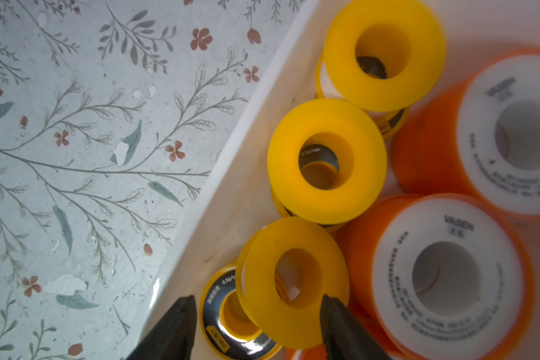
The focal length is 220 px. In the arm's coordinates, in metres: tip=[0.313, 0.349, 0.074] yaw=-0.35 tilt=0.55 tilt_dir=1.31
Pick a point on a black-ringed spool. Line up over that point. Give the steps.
Black-ringed spool: pixel (232, 320)
Where the gripper would land: (258, 306)
Error right in the picture ≈ -0.017 m
Error up in the picture ≈ -0.020 m
Picture right, in the arm's axes = (cos(yaw), sin(yaw)) = (cos(-0.35), sin(-0.35)) = (0.939, -0.343)
Picture up, in the arm's axes = (-sin(yaw), cos(yaw)) = (0.343, 0.939)
Move = error right * picture right + error up * picture up = -0.017 * (0.939, -0.343) + (-0.020) * (0.343, 0.939) = (-0.023, -0.013) m
Target = tip + move = (0.313, 0.349) + (-0.023, -0.013) = (0.290, 0.336) m
Length of the move = sqrt((-0.023)^2 + (-0.013)^2) = 0.026 m
Lined up already (within 0.02 m)? 0.026 >= 0.02, so no
